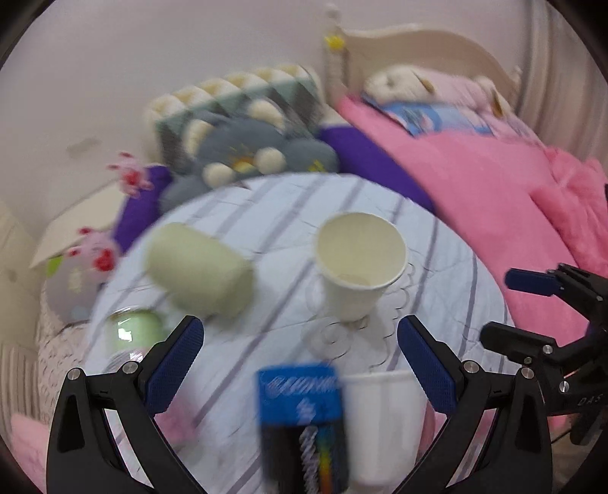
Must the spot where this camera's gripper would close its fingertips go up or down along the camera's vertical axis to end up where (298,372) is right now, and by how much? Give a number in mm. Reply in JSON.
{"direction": "down", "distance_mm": 45}

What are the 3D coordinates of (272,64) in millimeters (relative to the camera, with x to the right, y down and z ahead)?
(-115, -774, 741)

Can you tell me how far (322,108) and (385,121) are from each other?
0.821 feet

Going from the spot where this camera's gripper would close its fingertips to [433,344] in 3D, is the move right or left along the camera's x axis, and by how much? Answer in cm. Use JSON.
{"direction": "right", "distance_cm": 5.4}

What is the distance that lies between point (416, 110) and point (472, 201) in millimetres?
477

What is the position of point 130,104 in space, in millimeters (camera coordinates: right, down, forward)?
(-724, -626, 652)

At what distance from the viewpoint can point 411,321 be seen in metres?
0.096

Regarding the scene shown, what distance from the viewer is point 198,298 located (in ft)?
0.644

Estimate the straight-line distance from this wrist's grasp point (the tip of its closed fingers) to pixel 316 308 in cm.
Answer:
9.7

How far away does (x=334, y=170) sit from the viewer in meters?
0.701

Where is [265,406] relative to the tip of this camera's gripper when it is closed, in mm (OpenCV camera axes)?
(-23, 69, 0)

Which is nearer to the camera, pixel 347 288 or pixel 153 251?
pixel 347 288

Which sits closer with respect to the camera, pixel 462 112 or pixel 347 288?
pixel 347 288

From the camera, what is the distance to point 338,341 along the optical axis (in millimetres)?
202

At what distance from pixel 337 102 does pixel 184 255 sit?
3.346 feet

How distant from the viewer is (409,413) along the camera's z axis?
11.5 centimetres

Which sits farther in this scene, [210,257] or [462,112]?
[462,112]

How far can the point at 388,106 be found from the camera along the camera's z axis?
772 millimetres

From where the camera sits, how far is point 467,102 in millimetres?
791

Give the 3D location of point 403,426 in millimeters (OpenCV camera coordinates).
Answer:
(68, 116, 110)

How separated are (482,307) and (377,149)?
1.937 ft

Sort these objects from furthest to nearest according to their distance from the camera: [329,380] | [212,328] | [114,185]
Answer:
1. [114,185]
2. [212,328]
3. [329,380]

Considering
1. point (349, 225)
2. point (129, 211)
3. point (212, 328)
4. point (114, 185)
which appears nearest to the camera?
point (349, 225)

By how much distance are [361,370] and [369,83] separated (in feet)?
3.524

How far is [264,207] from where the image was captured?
31.8cm

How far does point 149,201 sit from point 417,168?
0.809m

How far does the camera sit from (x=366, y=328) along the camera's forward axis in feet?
0.674
